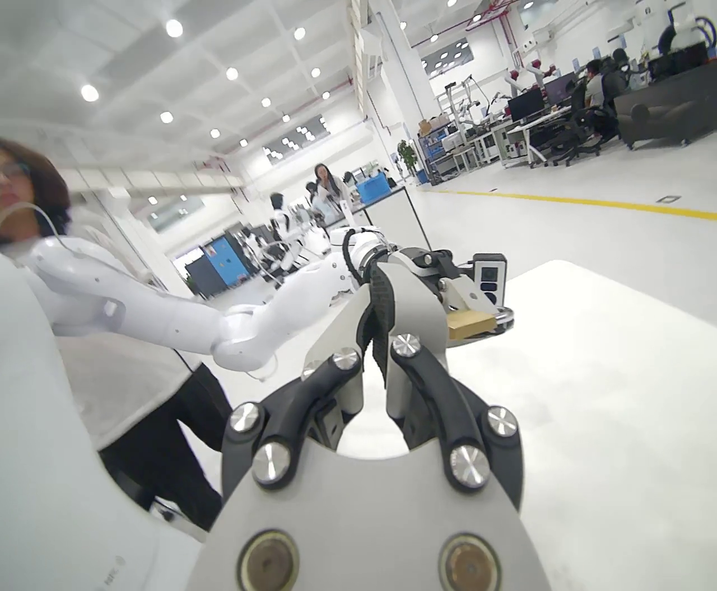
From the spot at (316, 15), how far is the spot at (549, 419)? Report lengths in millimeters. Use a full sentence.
The estimated distance from the spot at (549, 419) to the spot at (316, 15) is 5247 mm.

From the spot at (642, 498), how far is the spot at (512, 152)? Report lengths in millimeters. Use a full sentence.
The estimated distance from the spot at (512, 152) to the spot at (642, 498) is 6073 mm.

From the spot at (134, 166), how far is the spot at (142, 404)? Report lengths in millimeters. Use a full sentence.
The estimated distance from the spot at (142, 404) to the spot at (134, 166) is 5896 mm.

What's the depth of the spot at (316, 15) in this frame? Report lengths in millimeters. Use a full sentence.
The estimated depth of the spot at (316, 15) from the camera is 3573 mm.

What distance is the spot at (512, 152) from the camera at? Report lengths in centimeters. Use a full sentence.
From the viewpoint of this photo, the spot at (512, 152) is 501.4 cm away.

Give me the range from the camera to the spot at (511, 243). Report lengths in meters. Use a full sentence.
From where the picture was taken, the spot at (511, 243) is about 2.468 m away.

